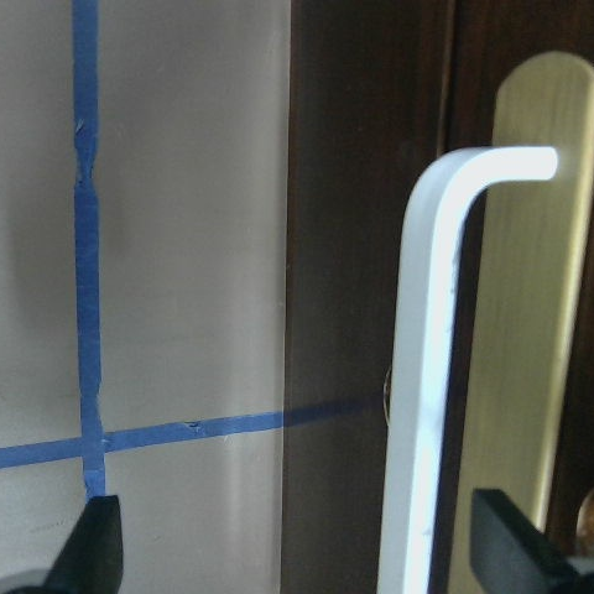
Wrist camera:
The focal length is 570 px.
<question>how far should the hand go to the side and up or down to be in front of the brass plate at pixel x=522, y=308
(A) 5.5 centimeters left; 5.7 centimeters down
(B) 5.5 centimeters left; 5.7 centimeters up
(C) 5.5 centimeters right; 5.7 centimeters down
(D) 5.5 centimeters right; 5.7 centimeters up</question>
<answer>D</answer>
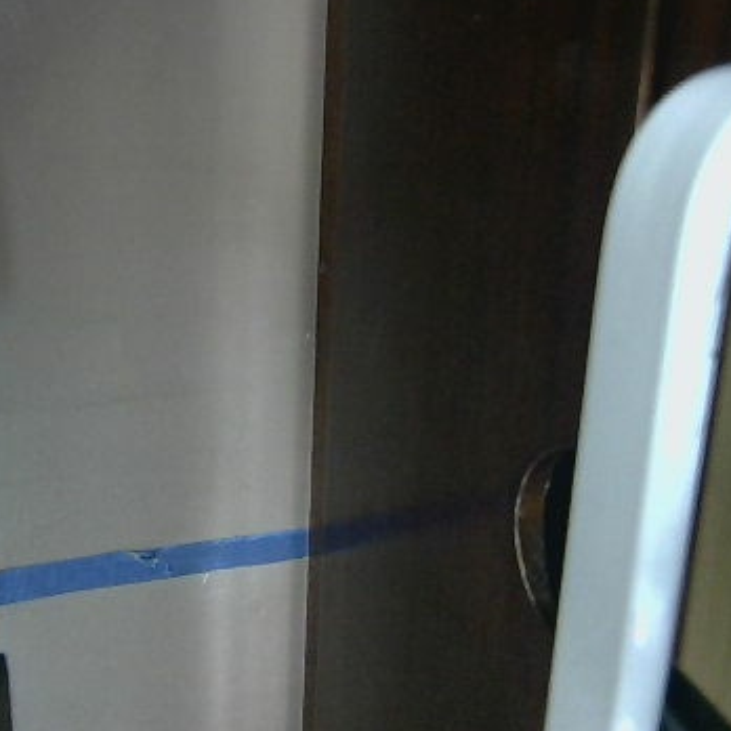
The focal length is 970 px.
<question>how far should the hand go to the side and up or down to be in front of the pale handle at pixel x=660, y=446
(A) 4.1 centimeters left; 4.7 centimeters down
(B) 4.1 centimeters right; 4.7 centimeters down
(C) 4.1 centimeters right; 4.7 centimeters up
(D) 4.1 centimeters left; 4.7 centimeters up</question>
<answer>C</answer>
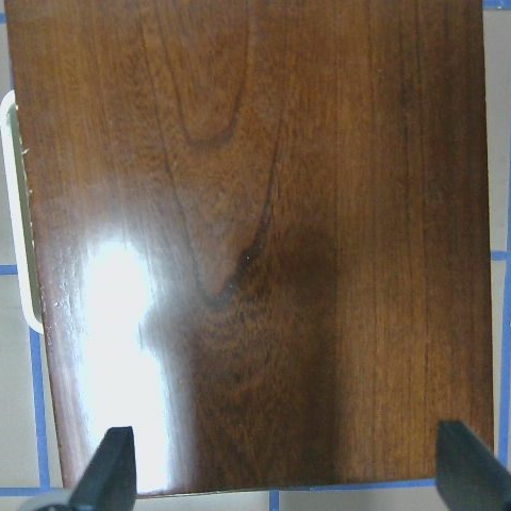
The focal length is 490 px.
<question>how far should the hand go to the side and up or down to be in front of the dark-brown box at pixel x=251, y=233
(A) 0.9 centimeters left; 5.7 centimeters up
(B) 0.9 centimeters left; 5.7 centimeters down</question>
<answer>A</answer>
